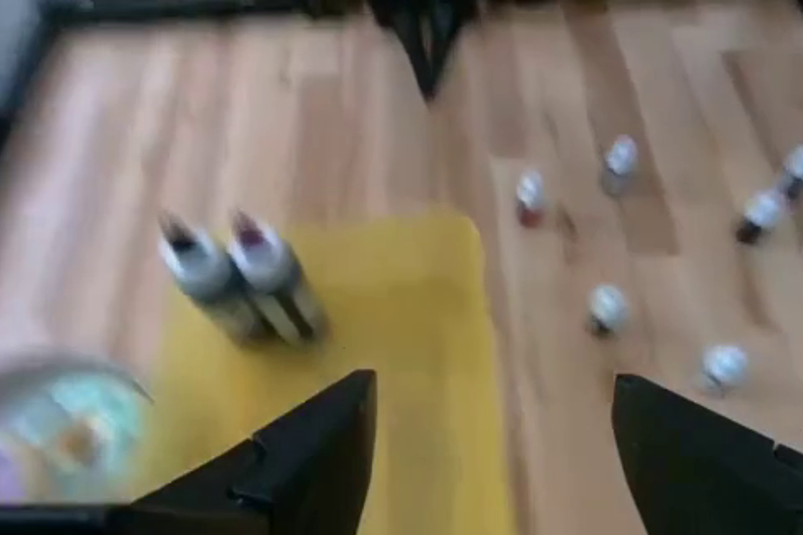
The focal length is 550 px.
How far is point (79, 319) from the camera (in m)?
0.382
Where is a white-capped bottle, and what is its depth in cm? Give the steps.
Location: (622, 158)
Opposite edges: (606, 192), (630, 139)
Size in pixels = √((630 − 606)² + (192 − 139)²) = 58 px
Real size ≈ 4.5 cm
Depth = focal length × real size / size in pixels = 550 × 4.5 / 58 = 42.7 cm
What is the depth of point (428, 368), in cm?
36.0
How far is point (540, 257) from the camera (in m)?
0.399
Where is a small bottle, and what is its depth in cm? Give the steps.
Location: (264, 257)
Opposite edges: (248, 290), (299, 264)
Size in pixels = √((299 − 248)² + (290 − 264)²) = 57 px
Real size ≈ 3.1 cm
Depth = focal length × real size / size in pixels = 550 × 3.1 / 57 = 29.9 cm
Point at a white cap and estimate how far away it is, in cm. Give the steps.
Location: (611, 311)
Opposite edges: (593, 291), (624, 322)
Size in pixels = √((624 − 593)² + (322 − 291)²) = 44 px
Real size ≈ 2.7 cm
Depth = focal length × real size / size in pixels = 550 × 2.7 / 44 = 33.8 cm
